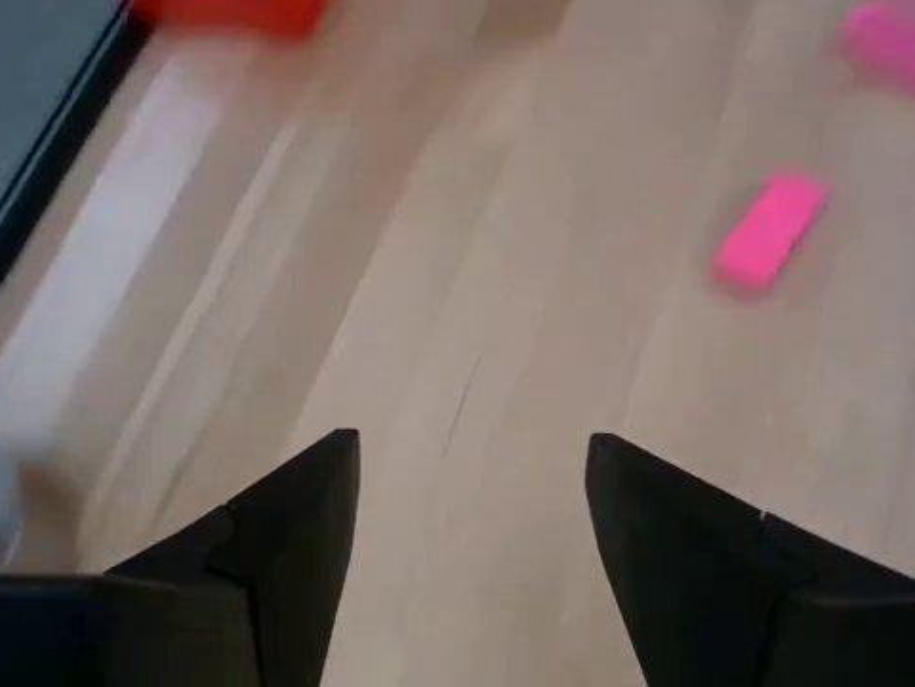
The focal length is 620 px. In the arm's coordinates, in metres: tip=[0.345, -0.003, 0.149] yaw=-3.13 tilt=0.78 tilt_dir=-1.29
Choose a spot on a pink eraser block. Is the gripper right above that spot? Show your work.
Pink eraser block: pixel (757, 247)
Where the gripper would land: (540, 542)
Gap right in the image ≈ 0.098 m
Gap up in the image ≈ 0.113 m
Image right, in the arm's axes = (cos(yaw), sin(yaw)) = (cos(-3.13), sin(-3.13)) = (-1.000, -0.012)
Image up, in the arm's axes = (-sin(yaw), cos(yaw)) = (0.012, -1.000)
Move = gap right · image right + gap up · image up = 0.098 · (-1.000, -0.012) + 0.113 · (0.012, -1.000) = (-0.097, -0.114) m
New position = tip + move = (0.345, -0.003) + (-0.097, -0.114) = (0.248, -0.117) m
Length of the move = √((-0.097)² + (-0.114)²) = 0.150 m
Lined up (within 0.02 m)? 0.150 ≥ 0.02, so no
